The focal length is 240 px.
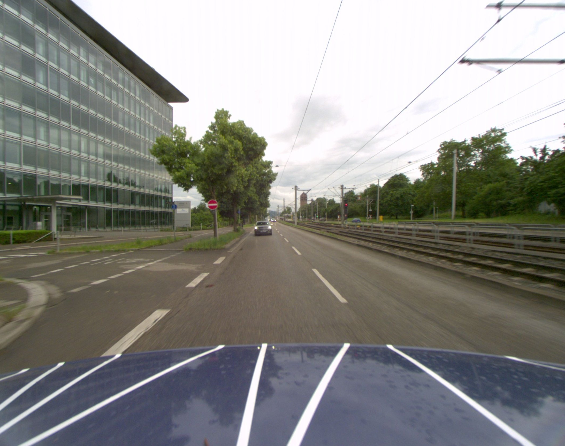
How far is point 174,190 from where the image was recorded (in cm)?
5728

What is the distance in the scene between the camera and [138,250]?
45.1ft

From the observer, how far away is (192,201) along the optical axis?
37578mm

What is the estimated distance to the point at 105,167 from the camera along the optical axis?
1472 inches

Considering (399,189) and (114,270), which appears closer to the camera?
(114,270)

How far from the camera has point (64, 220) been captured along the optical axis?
2984 cm

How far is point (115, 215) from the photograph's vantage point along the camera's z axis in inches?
1592

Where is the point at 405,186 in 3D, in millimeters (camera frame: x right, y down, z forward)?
(38013, -11368, 79139)

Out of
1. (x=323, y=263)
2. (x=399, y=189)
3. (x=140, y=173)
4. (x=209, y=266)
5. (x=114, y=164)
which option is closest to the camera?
(x=323, y=263)

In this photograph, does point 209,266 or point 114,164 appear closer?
point 209,266

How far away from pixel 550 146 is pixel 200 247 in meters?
38.4

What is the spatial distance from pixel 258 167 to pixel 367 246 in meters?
16.2

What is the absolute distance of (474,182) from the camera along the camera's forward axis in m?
44.0

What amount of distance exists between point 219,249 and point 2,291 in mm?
8045

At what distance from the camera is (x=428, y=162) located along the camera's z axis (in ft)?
171

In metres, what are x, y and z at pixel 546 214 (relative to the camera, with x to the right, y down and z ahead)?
(26.96, -0.91, 27.15)

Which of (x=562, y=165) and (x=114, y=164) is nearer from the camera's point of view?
(x=562, y=165)

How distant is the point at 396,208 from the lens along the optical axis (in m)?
80.9

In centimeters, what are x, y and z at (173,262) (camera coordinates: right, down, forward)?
(-456, 166, 981)

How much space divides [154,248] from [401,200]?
78625 mm

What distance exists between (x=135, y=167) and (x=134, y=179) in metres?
2.75

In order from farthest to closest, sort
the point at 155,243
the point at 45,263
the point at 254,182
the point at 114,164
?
the point at 114,164 > the point at 254,182 > the point at 155,243 > the point at 45,263

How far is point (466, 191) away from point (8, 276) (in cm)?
5567
